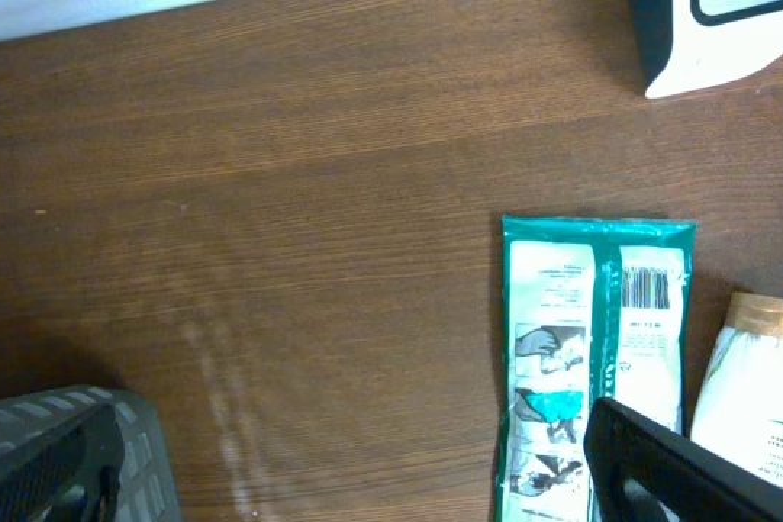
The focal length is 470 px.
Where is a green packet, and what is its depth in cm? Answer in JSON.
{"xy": [598, 273], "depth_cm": 34.6}
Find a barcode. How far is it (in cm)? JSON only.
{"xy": [643, 280], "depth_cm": 34.4}
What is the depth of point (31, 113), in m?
0.401
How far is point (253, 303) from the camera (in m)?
0.381
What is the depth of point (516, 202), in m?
0.371
